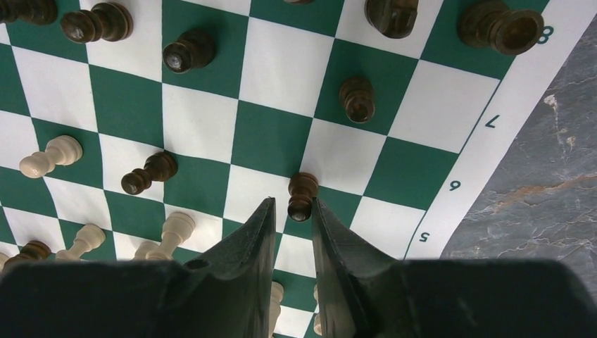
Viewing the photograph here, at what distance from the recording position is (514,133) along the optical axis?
14.0cm

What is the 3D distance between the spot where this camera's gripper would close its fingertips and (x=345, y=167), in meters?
0.034

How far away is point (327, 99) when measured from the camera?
0.142 m

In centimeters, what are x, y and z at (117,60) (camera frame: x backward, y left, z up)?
(-14.2, 8.5, 5.1)

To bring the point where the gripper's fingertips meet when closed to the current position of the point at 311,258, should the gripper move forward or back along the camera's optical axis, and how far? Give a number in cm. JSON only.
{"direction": "forward", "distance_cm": 4.6}

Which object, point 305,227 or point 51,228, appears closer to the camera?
point 305,227

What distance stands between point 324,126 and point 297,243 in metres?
0.079

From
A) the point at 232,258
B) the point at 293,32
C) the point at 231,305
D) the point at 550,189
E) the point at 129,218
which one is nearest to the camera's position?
the point at 231,305

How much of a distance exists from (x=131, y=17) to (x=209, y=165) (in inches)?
3.03

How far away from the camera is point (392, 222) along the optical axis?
0.174 meters

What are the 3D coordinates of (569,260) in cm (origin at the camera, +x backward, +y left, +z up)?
(-17.7, -16.1, -5.3)

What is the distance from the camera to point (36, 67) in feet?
0.483

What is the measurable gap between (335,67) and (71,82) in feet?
0.427

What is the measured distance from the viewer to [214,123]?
0.504 ft

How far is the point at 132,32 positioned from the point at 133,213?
109 mm

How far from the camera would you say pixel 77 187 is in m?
0.184

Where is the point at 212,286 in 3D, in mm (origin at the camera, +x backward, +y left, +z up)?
(-43, 12, -17)

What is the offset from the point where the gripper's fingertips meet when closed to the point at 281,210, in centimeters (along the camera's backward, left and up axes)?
(-2.7, 0.7, -0.6)

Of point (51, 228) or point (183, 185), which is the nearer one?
point (183, 185)

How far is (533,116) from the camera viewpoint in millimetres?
138

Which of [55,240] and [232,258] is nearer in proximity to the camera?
[232,258]

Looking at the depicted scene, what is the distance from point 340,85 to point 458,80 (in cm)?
5.1

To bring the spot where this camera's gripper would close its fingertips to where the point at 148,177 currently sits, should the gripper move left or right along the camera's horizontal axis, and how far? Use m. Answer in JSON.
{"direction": "left", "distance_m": 0.073}

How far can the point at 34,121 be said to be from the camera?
0.163m

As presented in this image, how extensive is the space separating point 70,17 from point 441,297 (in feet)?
0.473

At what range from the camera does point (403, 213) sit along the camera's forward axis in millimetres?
170

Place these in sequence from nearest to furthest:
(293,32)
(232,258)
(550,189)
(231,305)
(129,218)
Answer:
(231,305), (232,258), (293,32), (550,189), (129,218)
